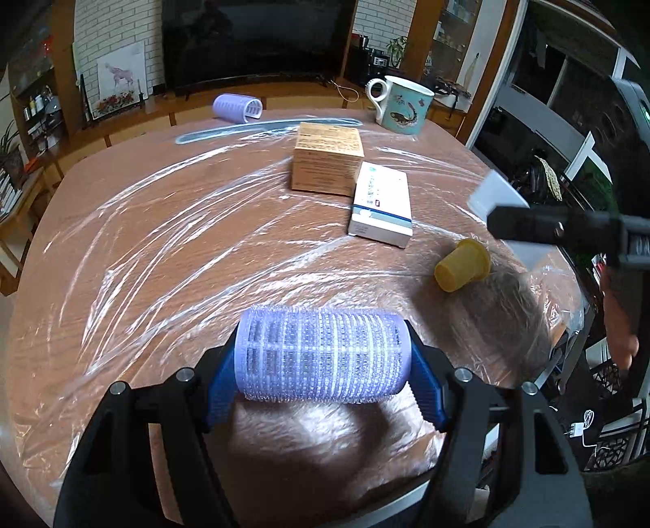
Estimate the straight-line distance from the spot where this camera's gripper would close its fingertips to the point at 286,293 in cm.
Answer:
4.1

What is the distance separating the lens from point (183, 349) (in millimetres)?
126

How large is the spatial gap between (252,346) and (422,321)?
0.399ft

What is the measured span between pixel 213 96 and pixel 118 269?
1547 mm

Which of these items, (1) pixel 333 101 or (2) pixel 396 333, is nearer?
(2) pixel 396 333

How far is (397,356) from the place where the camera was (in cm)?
9.0

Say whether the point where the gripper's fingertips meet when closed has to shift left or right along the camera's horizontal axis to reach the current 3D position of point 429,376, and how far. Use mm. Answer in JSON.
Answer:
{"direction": "right", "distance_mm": 37}

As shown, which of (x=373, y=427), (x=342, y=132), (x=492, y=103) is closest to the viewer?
(x=373, y=427)

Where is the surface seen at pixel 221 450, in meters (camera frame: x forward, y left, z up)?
(0.098, 0.054, -0.098)

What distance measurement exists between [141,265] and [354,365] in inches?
6.53

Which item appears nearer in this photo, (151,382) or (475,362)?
(151,382)

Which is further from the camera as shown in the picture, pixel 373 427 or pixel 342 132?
pixel 342 132

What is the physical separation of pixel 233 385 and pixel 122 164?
314 millimetres

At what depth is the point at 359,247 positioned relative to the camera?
0.627 feet

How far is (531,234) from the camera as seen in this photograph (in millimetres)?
84

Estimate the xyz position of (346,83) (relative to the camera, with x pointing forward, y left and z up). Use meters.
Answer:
(1.514, -0.176, 1.378)

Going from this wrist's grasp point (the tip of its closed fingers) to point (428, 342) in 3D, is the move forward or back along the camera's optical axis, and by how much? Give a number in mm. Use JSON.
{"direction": "forward", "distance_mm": 22}

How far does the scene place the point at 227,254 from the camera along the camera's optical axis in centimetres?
17.0

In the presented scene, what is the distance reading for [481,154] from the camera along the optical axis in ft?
7.91

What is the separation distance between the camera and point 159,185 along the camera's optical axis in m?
0.20

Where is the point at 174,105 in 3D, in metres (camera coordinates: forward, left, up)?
(1.081, 0.902, 0.971)

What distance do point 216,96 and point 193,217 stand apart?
1.49m

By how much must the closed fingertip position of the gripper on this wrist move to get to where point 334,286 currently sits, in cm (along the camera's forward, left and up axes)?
(3.7, -0.8, 2.1)

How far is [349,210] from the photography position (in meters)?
0.21

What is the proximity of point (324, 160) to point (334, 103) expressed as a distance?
1.62 metres

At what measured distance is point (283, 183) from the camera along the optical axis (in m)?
0.22

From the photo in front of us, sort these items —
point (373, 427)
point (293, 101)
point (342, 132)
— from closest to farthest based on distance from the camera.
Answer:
1. point (373, 427)
2. point (342, 132)
3. point (293, 101)
